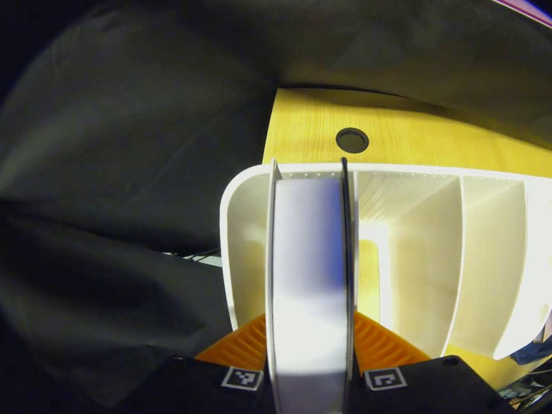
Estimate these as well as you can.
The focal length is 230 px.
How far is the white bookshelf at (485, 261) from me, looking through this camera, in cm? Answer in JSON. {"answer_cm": 16.3}
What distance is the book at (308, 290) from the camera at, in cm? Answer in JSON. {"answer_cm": 10.2}
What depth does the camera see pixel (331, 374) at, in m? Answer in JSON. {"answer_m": 0.079}
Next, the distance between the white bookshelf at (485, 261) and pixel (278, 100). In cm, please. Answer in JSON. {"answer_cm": 44.1}
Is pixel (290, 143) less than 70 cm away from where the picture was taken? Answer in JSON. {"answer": true}
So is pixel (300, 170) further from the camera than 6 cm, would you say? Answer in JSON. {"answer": true}
